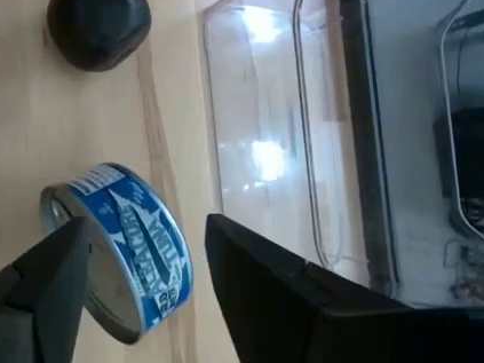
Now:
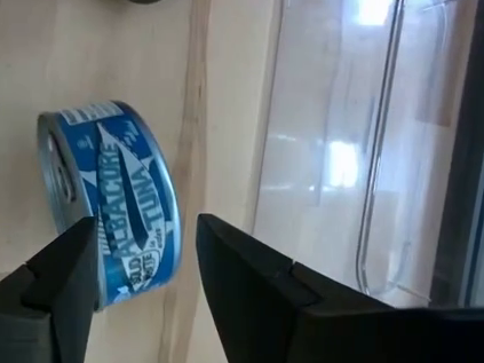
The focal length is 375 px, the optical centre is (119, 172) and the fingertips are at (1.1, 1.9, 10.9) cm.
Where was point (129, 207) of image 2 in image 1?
[153, 254]
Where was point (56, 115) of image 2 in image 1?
[66, 186]
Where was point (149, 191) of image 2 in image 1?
[164, 237]
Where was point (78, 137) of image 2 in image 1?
[98, 206]
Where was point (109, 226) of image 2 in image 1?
[141, 273]
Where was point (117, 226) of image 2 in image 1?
[147, 271]
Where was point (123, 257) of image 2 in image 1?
[154, 294]
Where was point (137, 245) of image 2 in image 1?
[164, 283]
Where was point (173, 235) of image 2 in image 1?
[186, 266]
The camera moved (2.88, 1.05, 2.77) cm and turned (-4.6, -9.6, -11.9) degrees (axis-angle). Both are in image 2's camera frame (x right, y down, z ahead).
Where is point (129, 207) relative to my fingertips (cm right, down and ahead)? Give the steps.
Match in image 1: (153, 254)
Lens distortion: small
With the camera's turn undone = (153, 254) rotated by (4.6, 9.6, 11.9) degrees = (202, 237)
Disparity in x = 202 - 129 = 73 px
Pixels from centre = 202 - 119 = 83 px
Depth = (focal length * move right - pixels from centre * move ahead) / disparity = (375 * 2.88 - 83 * 2.77) / 73 = (1080 - 229.91) / 73 = 850.09 / 73 = 11.6 cm
Right of the camera = (x - centre x) * depth / focal length = (129 - 119) * 11.6 / 375 = 0.3 cm
Down from the camera = (y - centre y) * depth / focal length = (207 - 172) * 11.6 / 375 = 1.1 cm
From the fingertips = (right, down, depth) - fingertips = (0.3, 1.1, 11.6) - (1.1, 1.9, 10.9) = (-0.8, -0.8, 0.7) cm
Between the fingers? maybe
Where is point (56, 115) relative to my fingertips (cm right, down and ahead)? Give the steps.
Match in image 1: (66, 186)
Lens distortion: small
With the camera's turn undone = (66, 186) rotated by (4.6, 9.6, 11.9) degrees = (130, 151)
Disparity in x = 130 - 56 = 74 px
Pixels from centre = 130 - 119 = 11 px
Depth = (focal length * move right - pixels from centre * move ahead) / disparity = (375 * 2.88 - 11 * 2.77) / 74 = (1080 - 30.47) / 74 = 1049.53 / 74 = 14.2 cm
Right of the camera = (x - centre x) * depth / focal length = (56 - 119) * 14.2 / 375 = -2.4 cm
Down from the camera = (y - centre y) * depth / focal length = (115 - 172) * 14.2 / 375 = -2.2 cm
From the fingertips = (right, down, depth) - fingertips = (-2.4, -2.2, 14.2) - (1.1, 1.9, 10.9) = (-3.5, -4.1, 3.3) cm
Between the fingers? no
